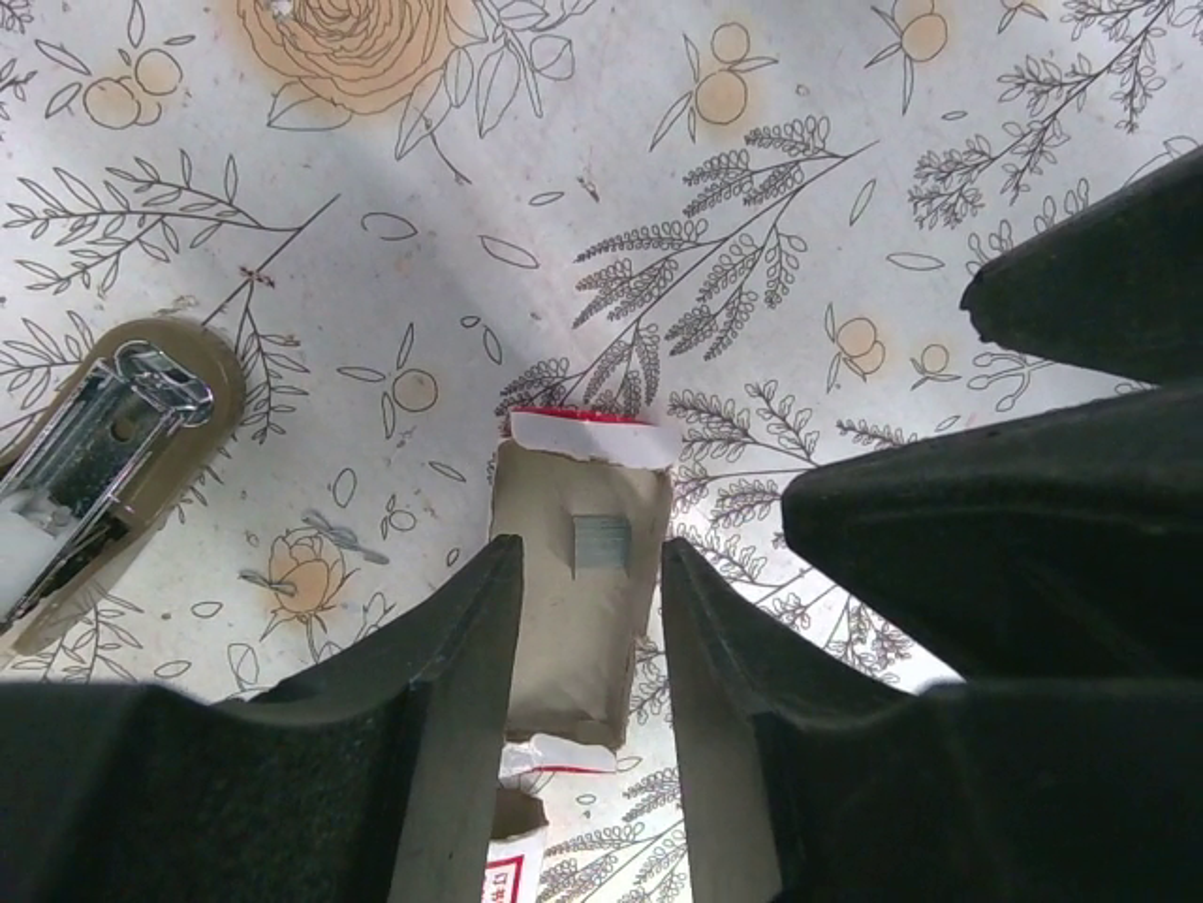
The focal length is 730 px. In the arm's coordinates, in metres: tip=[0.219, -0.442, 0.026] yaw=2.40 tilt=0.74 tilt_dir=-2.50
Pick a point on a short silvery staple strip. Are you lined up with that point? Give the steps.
Short silvery staple strip: pixel (602, 542)
Going straight down, the gripper lands at: (578, 536)
Offset right in the picture ≈ 0.005 m
Offset up in the picture ≈ -0.002 m
Picture right, in the arm's axes = (cos(yaw), sin(yaw)) = (cos(2.40), sin(2.40)) = (-0.737, 0.675)
Picture up, in the arm's axes = (-sin(yaw), cos(yaw)) = (-0.675, -0.737)
Move = offset right · picture right + offset up · picture up = 0.005 · (-0.737, 0.675) + (-0.002) · (-0.675, -0.737) = (-0.002, 0.005) m
Target = tip + move = (0.219, -0.442) + (-0.002, 0.005) = (0.217, -0.437) m
Length of the move = √((-0.002)² + 0.005²) = 0.005 m
Lined up (within 0.02 m)? 0.005 < 0.02, so yes
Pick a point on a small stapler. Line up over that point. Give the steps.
Small stapler: pixel (94, 443)
Going straight down, the gripper lands at: (578, 536)
Offset right in the picture ≈ -0.091 m
Offset up in the picture ≈ 0.024 m
Picture right, in the arm's axes = (cos(yaw), sin(yaw)) = (cos(2.40), sin(2.40)) = (-0.737, 0.675)
Picture up, in the arm's axes = (-sin(yaw), cos(yaw)) = (-0.675, -0.737)
Move = offset right · picture right + offset up · picture up = -0.091 · (-0.737, 0.675) + 0.024 · (-0.675, -0.737) = (0.051, -0.079) m
Target = tip + move = (0.219, -0.442) + (0.051, -0.079) = (0.270, -0.521) m
Length of the move = √(0.051² + (-0.079)²) = 0.094 m
Already lined up (within 0.02 m)? 0.094 ≥ 0.02, so no
